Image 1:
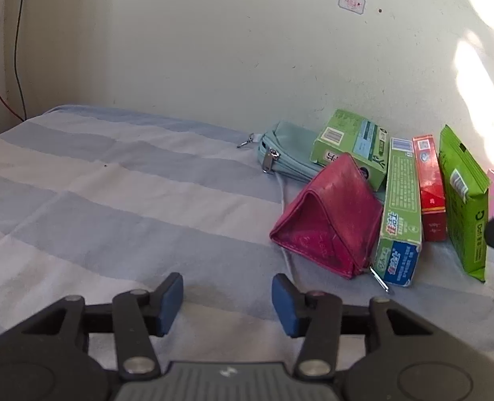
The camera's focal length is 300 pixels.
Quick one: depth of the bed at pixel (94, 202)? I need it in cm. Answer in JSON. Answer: {"answer_cm": 21.0}
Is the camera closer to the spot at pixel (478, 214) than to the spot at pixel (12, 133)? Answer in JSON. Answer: {"answer": true}
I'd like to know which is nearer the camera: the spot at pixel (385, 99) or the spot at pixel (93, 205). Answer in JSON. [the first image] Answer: {"answer": "spot at pixel (93, 205)"}
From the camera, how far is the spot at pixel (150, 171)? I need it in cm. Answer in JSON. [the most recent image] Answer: {"answer_cm": 26.5}
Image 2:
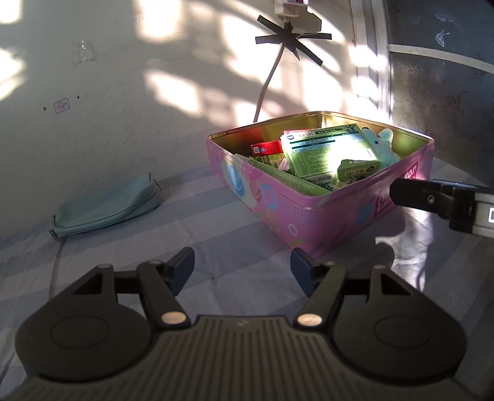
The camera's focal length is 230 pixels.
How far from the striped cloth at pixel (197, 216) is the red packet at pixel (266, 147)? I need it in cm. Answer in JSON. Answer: {"answer_cm": 19.5}
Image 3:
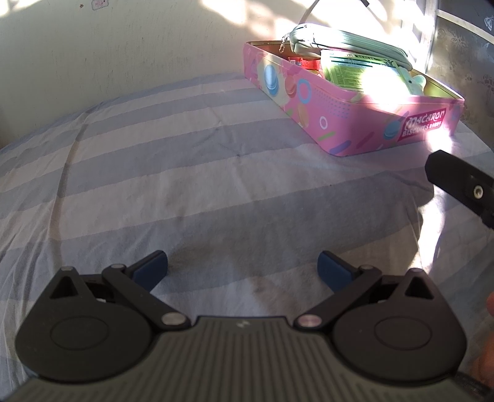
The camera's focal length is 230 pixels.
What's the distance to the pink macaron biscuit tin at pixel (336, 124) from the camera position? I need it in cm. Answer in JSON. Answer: {"answer_cm": 19.4}
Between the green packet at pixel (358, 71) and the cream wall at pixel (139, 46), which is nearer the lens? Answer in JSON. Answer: {"answer": "green packet"}
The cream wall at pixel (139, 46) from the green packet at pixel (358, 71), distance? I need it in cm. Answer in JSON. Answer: {"answer_cm": 38.9}
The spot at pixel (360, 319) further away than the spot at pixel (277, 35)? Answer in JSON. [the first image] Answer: {"answer": false}
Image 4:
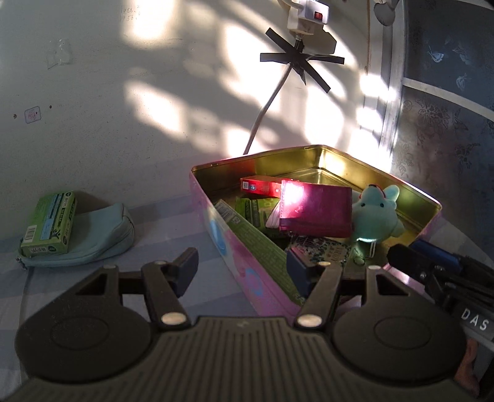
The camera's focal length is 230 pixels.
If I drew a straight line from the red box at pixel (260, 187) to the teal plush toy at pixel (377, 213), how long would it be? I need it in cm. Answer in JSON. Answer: {"answer_cm": 19.3}
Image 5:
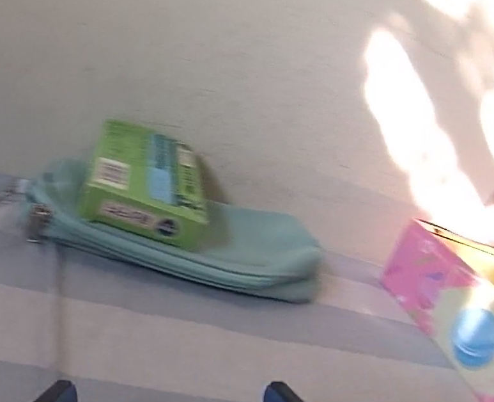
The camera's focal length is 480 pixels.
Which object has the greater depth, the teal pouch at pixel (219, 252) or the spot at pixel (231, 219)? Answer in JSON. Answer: {"answer": "spot at pixel (231, 219)"}
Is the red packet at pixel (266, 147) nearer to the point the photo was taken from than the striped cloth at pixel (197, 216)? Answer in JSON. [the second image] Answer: {"answer": false}
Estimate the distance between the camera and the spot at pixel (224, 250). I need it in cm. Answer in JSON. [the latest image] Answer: {"answer_cm": 33.3}
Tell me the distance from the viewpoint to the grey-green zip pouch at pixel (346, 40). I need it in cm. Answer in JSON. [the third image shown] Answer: {"answer_cm": 25.1}
